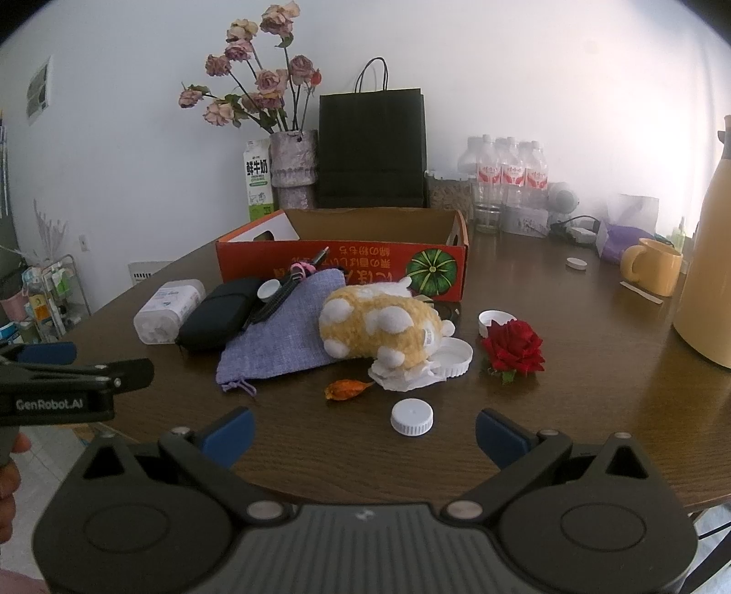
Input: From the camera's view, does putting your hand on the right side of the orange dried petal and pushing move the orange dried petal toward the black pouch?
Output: yes
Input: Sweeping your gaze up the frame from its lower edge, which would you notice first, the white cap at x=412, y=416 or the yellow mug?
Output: the white cap
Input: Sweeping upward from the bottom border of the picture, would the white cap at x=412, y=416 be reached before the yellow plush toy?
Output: yes
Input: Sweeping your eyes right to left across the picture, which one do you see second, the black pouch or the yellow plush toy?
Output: the black pouch
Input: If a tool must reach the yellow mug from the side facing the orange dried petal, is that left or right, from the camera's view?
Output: left
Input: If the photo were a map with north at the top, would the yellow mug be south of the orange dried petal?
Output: no
